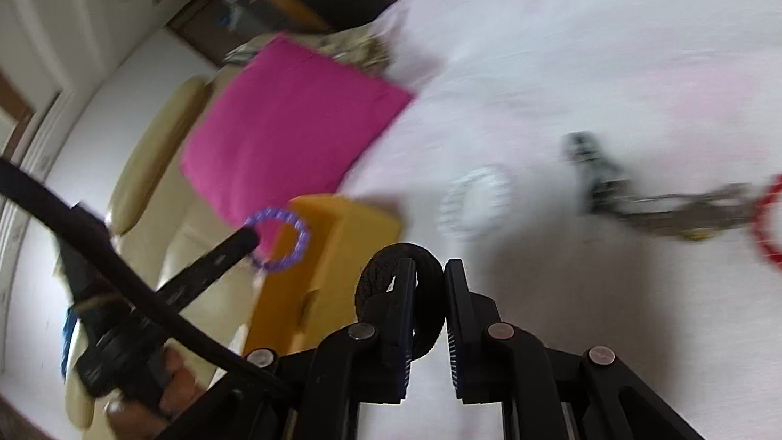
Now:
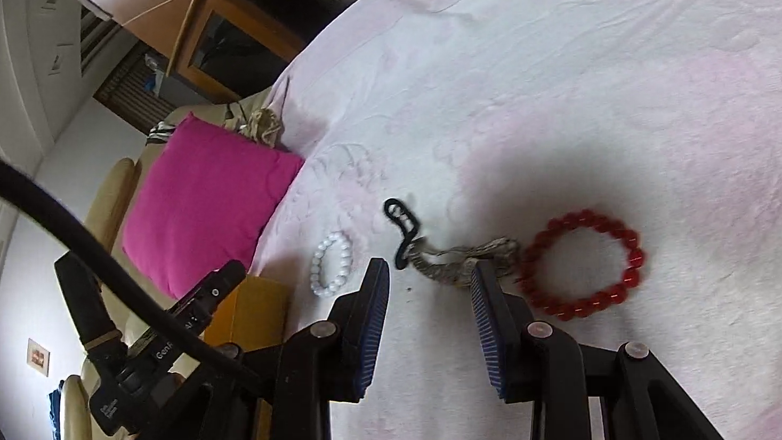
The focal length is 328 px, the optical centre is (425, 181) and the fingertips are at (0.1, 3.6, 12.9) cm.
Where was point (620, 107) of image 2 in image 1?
out of view
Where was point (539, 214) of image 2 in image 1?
[763, 168]
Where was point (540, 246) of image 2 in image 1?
[768, 199]
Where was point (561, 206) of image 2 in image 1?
out of view
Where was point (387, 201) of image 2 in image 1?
[573, 134]
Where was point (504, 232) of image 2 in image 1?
[728, 181]
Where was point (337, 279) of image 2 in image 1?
[484, 221]
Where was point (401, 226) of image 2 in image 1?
[588, 165]
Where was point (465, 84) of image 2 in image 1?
[647, 33]
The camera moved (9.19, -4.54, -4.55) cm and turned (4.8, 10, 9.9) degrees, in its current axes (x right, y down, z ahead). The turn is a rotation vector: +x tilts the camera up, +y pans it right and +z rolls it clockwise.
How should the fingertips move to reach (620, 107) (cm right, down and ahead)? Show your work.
Match in image 1: out of view, so can't triangulate
Depth ≈ 16.5 cm
Right of the camera ≈ 11.5 cm
Down from the camera ≈ -4.4 cm
Offset = (right, down, depth) - fingertips = (11.5, -4.4, 16.5) - (0.1, 3.6, 12.9) = (11.4, -8.0, 3.6) cm
Between the fingers? no
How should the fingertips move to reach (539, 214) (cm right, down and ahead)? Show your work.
Match in image 1: (763, 168)
Lens distortion: too large to triangulate
Depth ≈ 18.1 cm
Right of the camera ≈ 6.6 cm
Down from the camera ≈ 1.9 cm
Offset = (right, down, depth) - fingertips = (6.6, 1.9, 18.1) - (0.1, 3.6, 12.9) = (6.5, -1.7, 5.2) cm
Between the fingers? no
